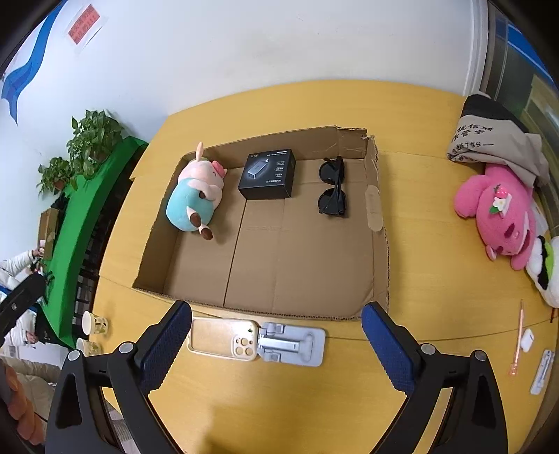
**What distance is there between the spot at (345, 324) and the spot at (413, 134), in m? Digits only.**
0.487

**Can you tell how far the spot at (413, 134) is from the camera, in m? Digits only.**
0.425

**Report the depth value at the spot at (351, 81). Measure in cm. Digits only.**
57.7

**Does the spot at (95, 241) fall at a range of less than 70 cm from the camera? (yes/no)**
No.

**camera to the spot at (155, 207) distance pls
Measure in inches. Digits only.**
22.4

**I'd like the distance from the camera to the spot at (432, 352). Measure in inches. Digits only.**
2.4

